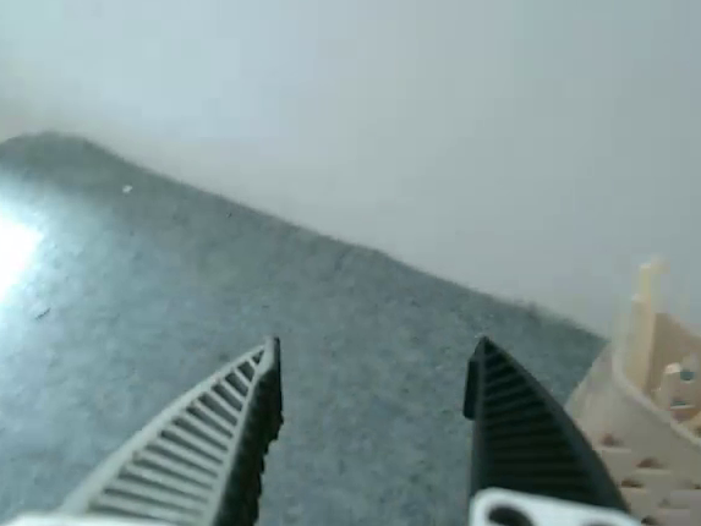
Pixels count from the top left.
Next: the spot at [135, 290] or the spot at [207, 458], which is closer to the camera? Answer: The spot at [207, 458]
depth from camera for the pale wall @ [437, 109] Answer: ~41.7 centimetres
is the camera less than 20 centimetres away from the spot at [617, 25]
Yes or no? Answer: No
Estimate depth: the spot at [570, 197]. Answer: ~42.0 centimetres
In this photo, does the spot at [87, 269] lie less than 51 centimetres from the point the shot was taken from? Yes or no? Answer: Yes
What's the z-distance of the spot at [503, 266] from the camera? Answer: ~46.0 centimetres
